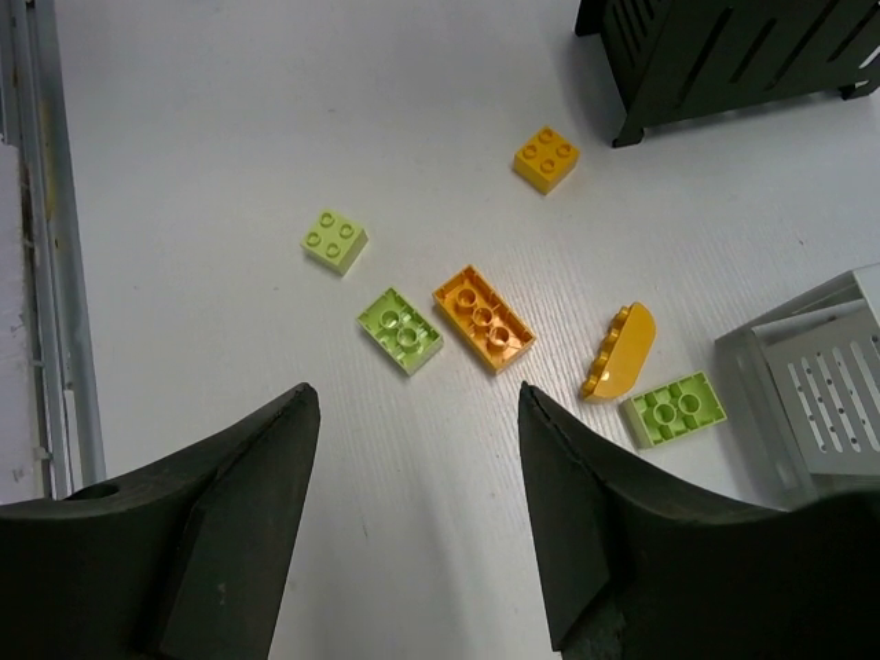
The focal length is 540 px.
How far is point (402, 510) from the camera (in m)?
0.33
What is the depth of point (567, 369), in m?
0.35
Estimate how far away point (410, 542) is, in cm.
32.6
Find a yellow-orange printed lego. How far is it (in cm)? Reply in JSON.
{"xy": [490, 326], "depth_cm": 33.6}
